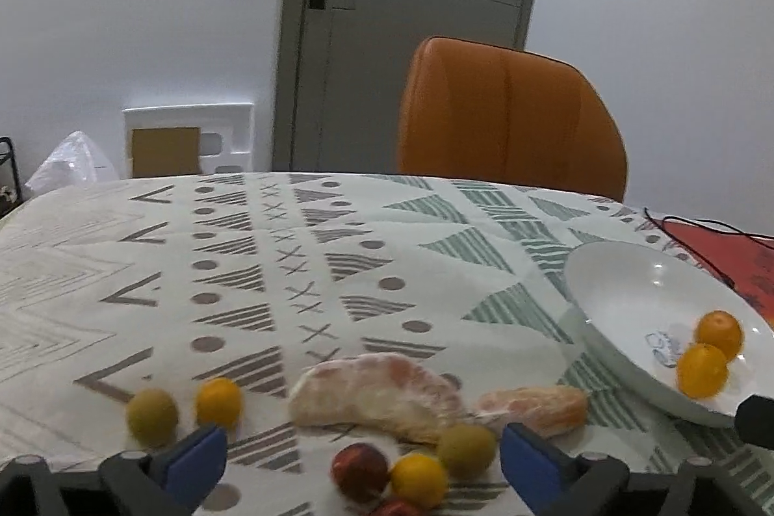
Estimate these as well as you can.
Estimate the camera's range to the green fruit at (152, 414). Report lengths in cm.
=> That's 19.8 cm.
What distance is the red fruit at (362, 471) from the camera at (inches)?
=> I'd estimate 7.4 in.
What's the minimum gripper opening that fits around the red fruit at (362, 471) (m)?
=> It's about 0.025 m across.
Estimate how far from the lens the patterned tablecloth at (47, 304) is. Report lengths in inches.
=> Approximately 10.7 in.
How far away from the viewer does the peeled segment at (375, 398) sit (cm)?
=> Its depth is about 23.3 cm.
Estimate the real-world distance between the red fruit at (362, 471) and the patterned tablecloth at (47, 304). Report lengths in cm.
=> I'd say 23.7 cm.
